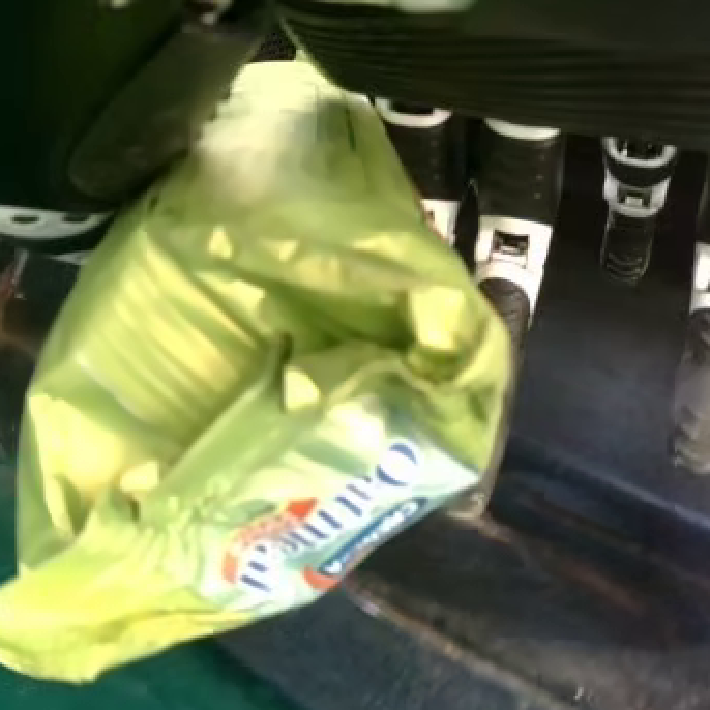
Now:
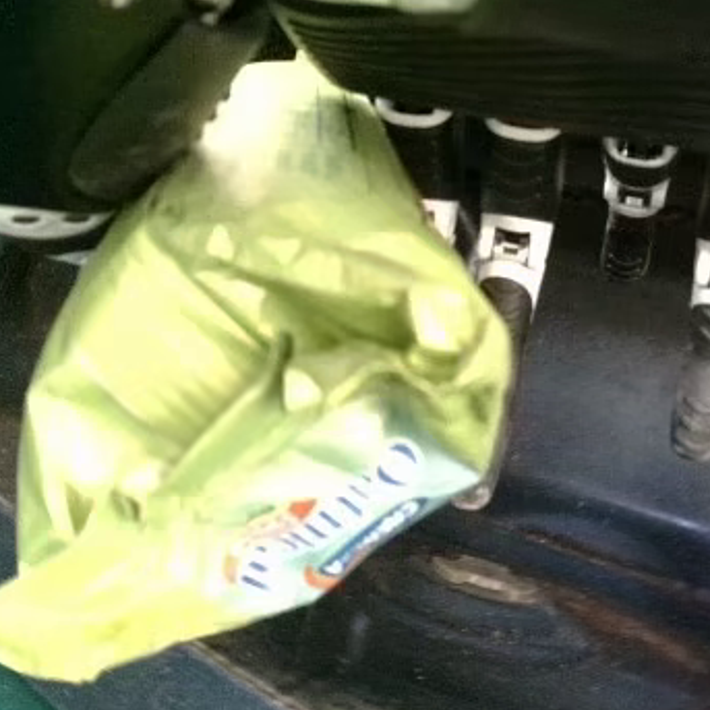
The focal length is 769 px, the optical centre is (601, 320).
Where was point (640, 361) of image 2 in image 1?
[623, 350]
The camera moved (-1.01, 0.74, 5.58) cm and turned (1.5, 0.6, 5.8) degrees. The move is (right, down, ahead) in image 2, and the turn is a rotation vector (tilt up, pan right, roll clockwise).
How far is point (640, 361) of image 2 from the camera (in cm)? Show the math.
In image 1: (623, 350)
Lens distortion: small
Corrected for the turn = (623, 350) rotated by (-1.5, -0.6, -5.8) degrees = (619, 368)
Disparity in x = 619 - 640 = -21 px
Pixels from centre = 619 - 601 = 18 px
Depth = (focal length * move right - pixels from centre * move ahead) / disparity = (769 * (-1.01) - 18 * 5.58) / (-21) = (-776.69 - 100.44) / (-21) = -877.13 / (-21) = 41.8 cm
